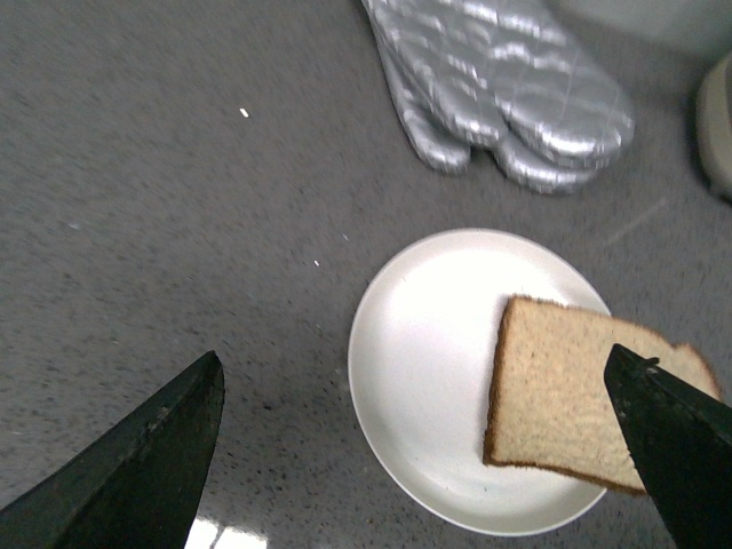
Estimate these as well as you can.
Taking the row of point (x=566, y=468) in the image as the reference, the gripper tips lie above it.
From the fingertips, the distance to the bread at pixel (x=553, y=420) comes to 213 mm.
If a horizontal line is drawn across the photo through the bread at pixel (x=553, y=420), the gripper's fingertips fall above it.
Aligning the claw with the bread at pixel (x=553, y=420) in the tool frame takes 104 mm right and 144 mm down.
